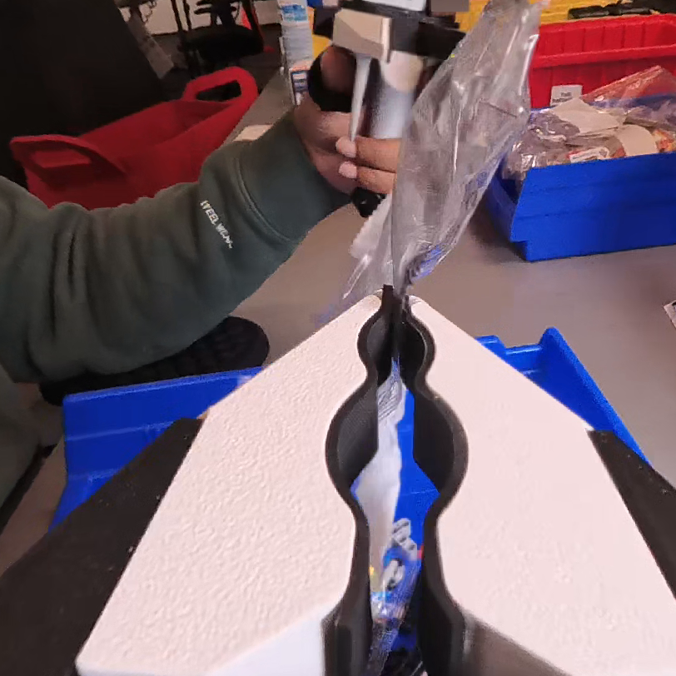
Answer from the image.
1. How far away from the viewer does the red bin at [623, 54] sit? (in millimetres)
Roughly 831 mm from the viewpoint.
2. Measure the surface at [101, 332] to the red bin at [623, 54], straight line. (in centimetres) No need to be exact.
Roughly 72 cm.
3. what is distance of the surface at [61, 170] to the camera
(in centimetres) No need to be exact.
The surface at [61, 170] sits about 111 cm away.
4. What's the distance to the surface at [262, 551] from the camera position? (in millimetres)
It's roughly 77 mm from the lens.
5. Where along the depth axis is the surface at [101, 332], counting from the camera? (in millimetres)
Roughly 520 mm.
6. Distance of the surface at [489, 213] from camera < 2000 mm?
Yes
